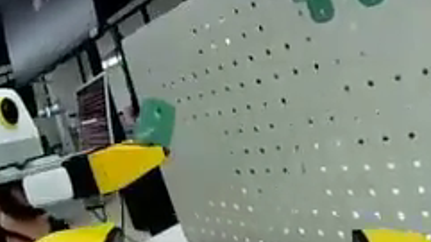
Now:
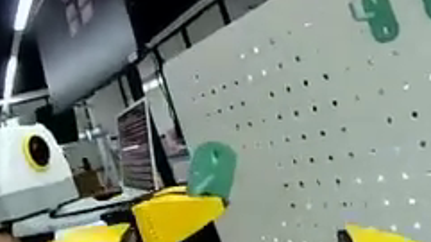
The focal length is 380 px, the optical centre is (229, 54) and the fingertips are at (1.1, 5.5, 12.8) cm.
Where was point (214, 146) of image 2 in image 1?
[158, 103]
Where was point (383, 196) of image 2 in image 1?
[320, 163]
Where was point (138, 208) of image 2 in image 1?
[94, 156]
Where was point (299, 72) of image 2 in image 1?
[245, 48]
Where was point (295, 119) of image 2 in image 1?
[241, 90]
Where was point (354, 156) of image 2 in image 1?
[293, 125]
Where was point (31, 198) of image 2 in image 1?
[3, 151]
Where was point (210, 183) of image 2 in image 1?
[152, 134]
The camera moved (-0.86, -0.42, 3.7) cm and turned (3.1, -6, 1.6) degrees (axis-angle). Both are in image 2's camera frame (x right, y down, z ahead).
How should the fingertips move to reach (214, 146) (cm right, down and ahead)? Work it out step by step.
Same point in image 1: (158, 103)
Lens distortion: too large to triangulate
Depth by eye ~ 20.8 cm
Right of the camera ~ -0.8 cm
Down from the camera ~ 5.2 cm
Offset = (right, down, depth) - fingertips = (-0.8, 5.2, 20.8) - (1.1, 5.5, 12.8) = (-1.9, -0.3, 8.0) cm
If I closed now, would that point be between the fingertips? no
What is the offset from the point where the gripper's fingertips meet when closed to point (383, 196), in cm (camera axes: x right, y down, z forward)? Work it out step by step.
Same point in image 1: (320, 163)
Lens distortion: too large to triangulate
Depth by eye ~ 31.0 cm
Right of the camera ~ 14.1 cm
Down from the camera ~ 13.0 cm
Offset = (right, down, depth) - fingertips = (14.1, 13.0, 31.0) - (1.1, 5.5, 12.8) = (13.0, 7.5, 18.2) cm
If I closed now, would that point be between the fingertips? no
